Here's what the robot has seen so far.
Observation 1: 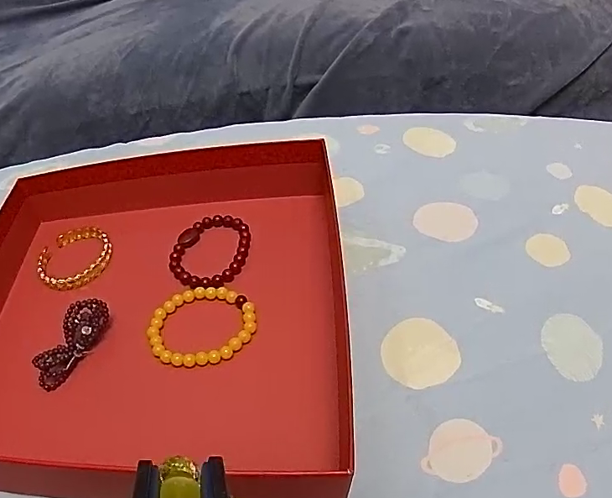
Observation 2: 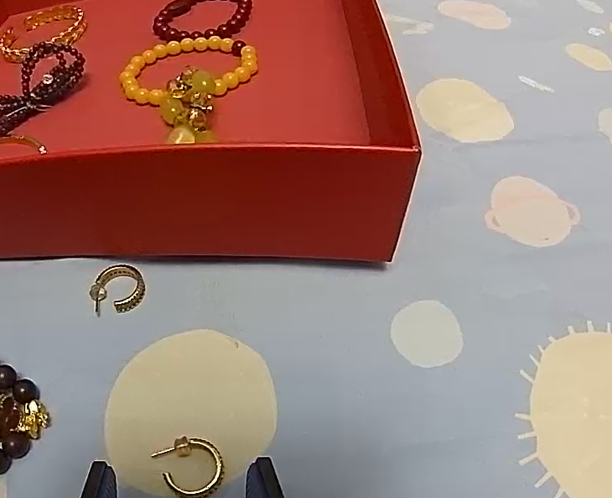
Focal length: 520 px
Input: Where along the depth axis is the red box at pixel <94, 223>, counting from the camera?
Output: Approx. 159 millimeters.
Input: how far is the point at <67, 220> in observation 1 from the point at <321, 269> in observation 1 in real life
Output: Approx. 216 millimeters.
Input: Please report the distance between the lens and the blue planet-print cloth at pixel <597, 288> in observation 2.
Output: Approx. 179 millimeters.
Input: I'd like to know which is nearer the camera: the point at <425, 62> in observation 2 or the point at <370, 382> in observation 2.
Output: The point at <370, 382> in observation 2.
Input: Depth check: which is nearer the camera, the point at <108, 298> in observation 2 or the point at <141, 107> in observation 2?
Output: The point at <108, 298> in observation 2.
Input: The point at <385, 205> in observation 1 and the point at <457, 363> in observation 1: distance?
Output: Approx. 140 millimeters.
